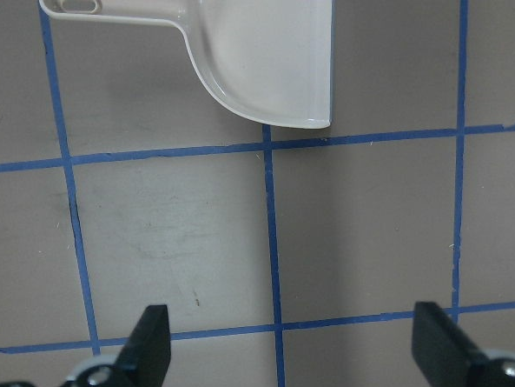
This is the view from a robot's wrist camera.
Prompt: how far to strafe and how far to raise or lower to aim at the dustpan at (260, 52)
Answer in a sentence.
Response: The gripper is lined up with the dustpan at (260, 52) once it moves 2.0 cm left and 14.9 cm up.

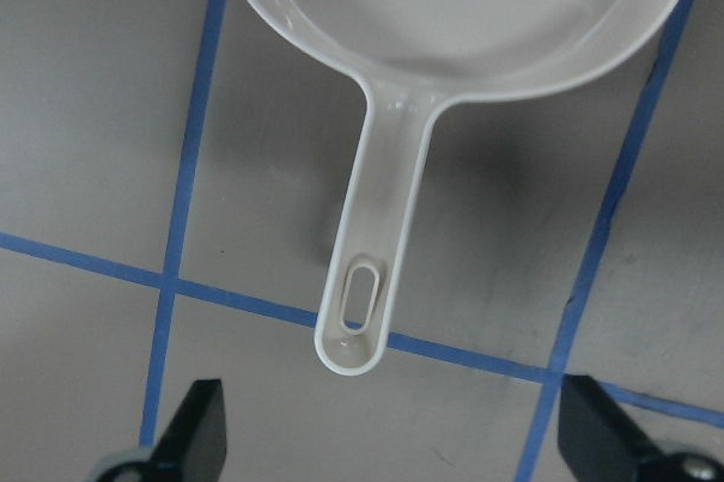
Prompt: how far to strafe and how far to raise or lower to aim at the long handle at (373, 227)
Answer in a sentence.
Response: The gripper is lined up with the long handle at (373, 227) once it moves 0.3 cm left and 2.8 cm up.

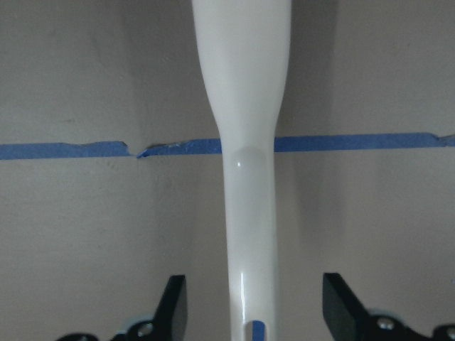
Prompt: how far to strafe and how far to raise or lower to aim at the white brush handle at (242, 35)
Answer in a sentence.
Response: The gripper is lined up with the white brush handle at (242, 35) once it moves 0.6 cm left and 11.3 cm up.

